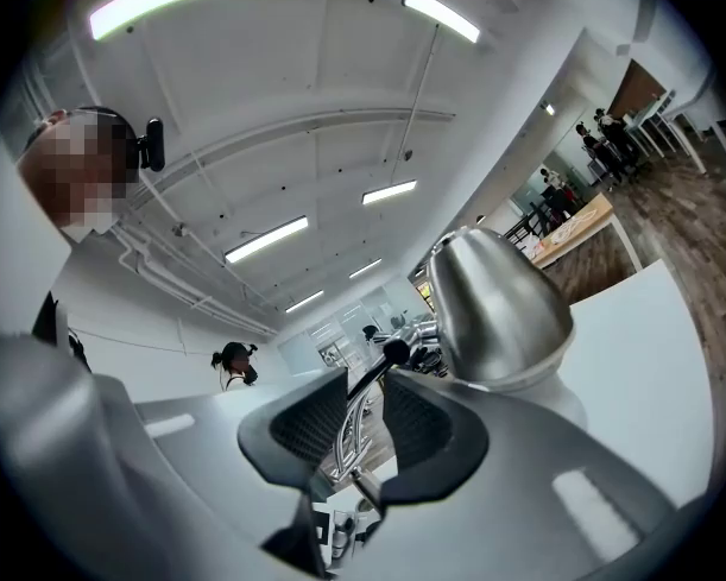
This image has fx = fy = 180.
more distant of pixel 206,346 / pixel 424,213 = pixel 424,213
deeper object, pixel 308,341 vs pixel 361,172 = pixel 308,341
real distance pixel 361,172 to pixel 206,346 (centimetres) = 426
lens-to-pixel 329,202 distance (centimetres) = 338
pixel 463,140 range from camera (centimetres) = 258
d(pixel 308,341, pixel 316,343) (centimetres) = 28
